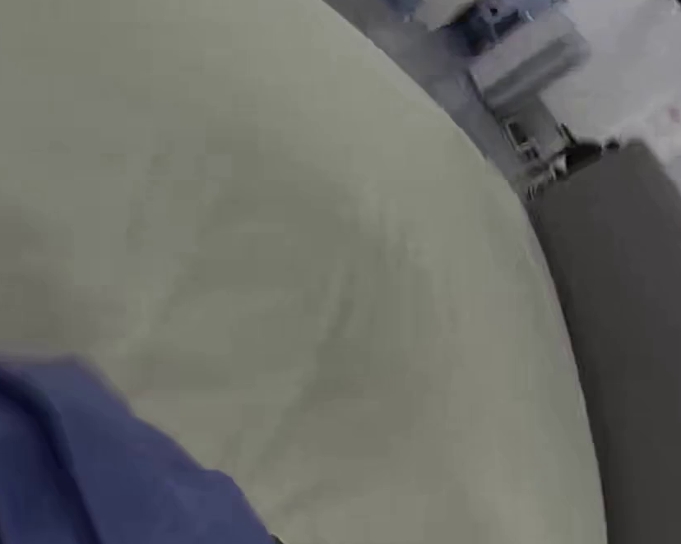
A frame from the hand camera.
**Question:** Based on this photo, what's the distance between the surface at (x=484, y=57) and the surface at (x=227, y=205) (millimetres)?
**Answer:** 7609mm

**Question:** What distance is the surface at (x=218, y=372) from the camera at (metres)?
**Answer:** 0.336m

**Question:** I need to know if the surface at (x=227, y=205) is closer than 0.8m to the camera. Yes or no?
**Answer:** yes

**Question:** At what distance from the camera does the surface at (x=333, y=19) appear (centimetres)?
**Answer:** 107.4cm

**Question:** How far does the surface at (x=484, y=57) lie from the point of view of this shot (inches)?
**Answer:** 268.8in

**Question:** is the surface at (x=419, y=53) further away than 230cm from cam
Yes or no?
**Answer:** yes

